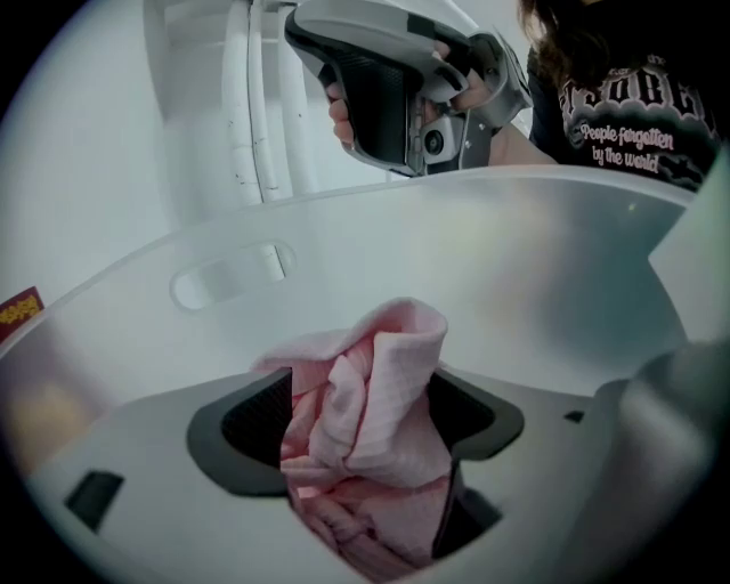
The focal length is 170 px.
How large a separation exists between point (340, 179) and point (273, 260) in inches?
18.70

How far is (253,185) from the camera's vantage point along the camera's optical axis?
0.411 meters

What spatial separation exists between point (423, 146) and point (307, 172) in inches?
20.30

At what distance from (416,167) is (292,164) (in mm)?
523

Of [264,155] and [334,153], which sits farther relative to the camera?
[334,153]

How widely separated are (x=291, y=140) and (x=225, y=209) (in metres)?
0.313

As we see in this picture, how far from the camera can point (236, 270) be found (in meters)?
0.611

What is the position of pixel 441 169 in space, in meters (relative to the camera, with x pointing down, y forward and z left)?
(-0.083, 0.099, -0.053)

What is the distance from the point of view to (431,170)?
10.8 centimetres

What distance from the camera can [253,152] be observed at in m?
0.376

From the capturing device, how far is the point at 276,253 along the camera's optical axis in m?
0.554

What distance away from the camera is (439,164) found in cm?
9.8

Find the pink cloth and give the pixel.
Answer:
(376, 376)

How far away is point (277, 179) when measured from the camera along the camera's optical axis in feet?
1.481

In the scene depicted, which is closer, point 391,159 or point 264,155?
point 391,159

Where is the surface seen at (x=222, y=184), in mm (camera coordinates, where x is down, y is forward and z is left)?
(-339, 407, 458)

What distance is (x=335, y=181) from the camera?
71.2 cm
